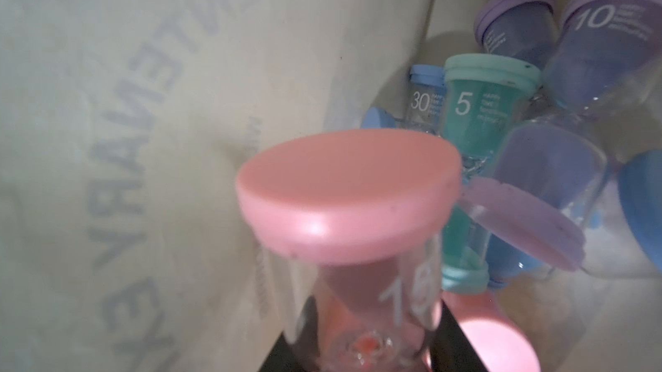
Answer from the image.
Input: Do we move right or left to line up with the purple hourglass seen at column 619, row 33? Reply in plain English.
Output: To reach the purple hourglass seen at column 619, row 33, the hand has to go right.
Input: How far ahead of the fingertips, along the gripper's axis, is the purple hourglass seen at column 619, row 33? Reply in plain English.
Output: Only counting the approach direction, the purple hourglass seen at column 619, row 33 is forward of the fingertip plane by 5.2 centimetres.
